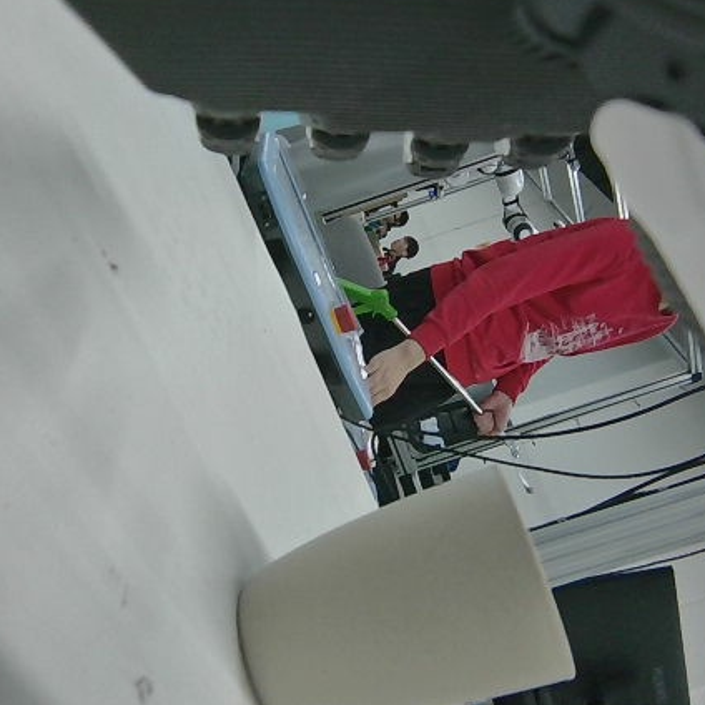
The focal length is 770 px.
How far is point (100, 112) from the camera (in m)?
0.312
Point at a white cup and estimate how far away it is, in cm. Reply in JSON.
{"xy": [414, 607], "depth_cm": 24.8}
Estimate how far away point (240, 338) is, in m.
0.425
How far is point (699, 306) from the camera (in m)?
0.085
